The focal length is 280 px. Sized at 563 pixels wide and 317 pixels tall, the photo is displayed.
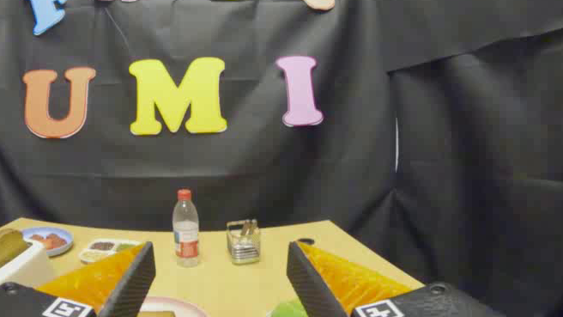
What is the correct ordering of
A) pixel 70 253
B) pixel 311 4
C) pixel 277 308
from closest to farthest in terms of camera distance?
pixel 277 308, pixel 70 253, pixel 311 4

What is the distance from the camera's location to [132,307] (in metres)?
0.092

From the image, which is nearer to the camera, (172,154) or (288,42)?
(172,154)

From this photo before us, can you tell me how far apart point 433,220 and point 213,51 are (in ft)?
3.687

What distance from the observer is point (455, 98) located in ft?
2.596

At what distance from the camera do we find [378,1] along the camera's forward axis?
1.008 meters

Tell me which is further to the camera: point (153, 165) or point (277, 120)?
point (277, 120)

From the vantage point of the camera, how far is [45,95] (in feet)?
2.404

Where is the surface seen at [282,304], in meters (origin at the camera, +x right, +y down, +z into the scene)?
(0.018, 0.341, 0.486)

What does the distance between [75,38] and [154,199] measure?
804mm

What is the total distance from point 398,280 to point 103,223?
0.982 metres

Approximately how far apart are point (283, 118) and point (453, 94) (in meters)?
0.649

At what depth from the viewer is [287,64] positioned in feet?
3.336

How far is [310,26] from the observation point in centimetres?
102.6

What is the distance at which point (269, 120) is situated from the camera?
1025mm

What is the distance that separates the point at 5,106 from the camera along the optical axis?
0.641m

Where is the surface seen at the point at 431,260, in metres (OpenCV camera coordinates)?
(0.609, 0.478, 0.898)

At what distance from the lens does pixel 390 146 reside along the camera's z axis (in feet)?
3.630

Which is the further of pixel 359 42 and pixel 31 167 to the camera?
pixel 359 42

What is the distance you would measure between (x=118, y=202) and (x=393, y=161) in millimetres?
1101

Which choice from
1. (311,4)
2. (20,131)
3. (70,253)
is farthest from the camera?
(311,4)

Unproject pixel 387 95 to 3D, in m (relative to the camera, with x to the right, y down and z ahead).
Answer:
(0.459, -0.285, 1.086)

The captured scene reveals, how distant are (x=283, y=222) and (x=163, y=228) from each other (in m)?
0.470
